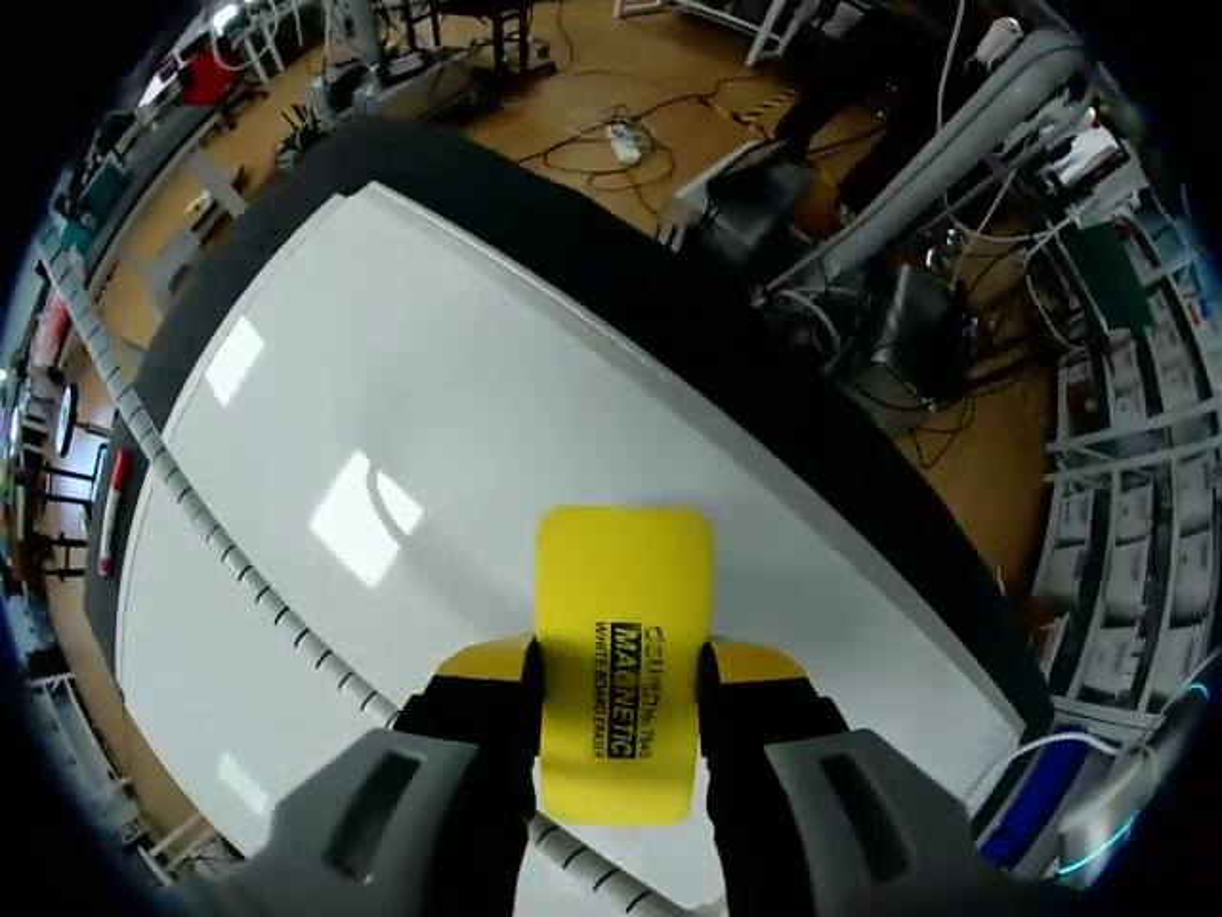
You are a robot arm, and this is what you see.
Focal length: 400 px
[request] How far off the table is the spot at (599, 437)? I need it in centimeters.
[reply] 0.0
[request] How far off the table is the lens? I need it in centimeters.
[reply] 18.4
